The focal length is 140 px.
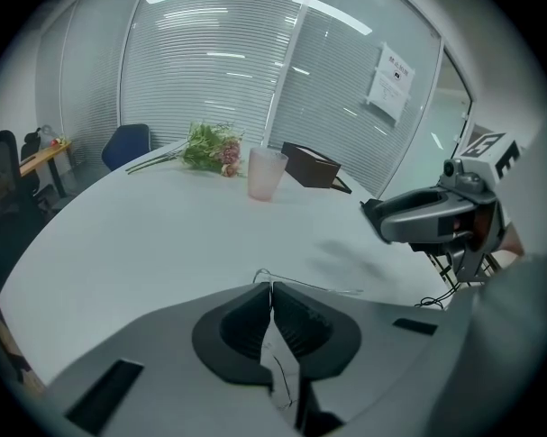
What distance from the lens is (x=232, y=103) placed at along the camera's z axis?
60.9 cm

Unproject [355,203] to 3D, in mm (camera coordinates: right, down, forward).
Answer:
(292, -54, 443)

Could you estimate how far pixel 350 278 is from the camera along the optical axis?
0.188 metres

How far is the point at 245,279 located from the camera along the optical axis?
0.496ft

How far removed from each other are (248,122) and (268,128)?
0.121 metres

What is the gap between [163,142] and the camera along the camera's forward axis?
0.684 meters

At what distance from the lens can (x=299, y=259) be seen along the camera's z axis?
0.645 feet

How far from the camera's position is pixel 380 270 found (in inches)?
8.53

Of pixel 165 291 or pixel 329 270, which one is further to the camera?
pixel 329 270

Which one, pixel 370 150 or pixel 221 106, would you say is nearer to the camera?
pixel 221 106

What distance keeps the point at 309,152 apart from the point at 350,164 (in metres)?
0.601

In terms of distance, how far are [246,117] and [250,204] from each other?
68.9cm

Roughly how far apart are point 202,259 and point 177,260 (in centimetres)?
3.0

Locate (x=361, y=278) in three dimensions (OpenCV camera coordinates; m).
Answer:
(0.146, 0.100, 0.192)

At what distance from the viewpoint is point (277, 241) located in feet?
0.695

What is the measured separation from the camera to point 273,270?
17.1 centimetres
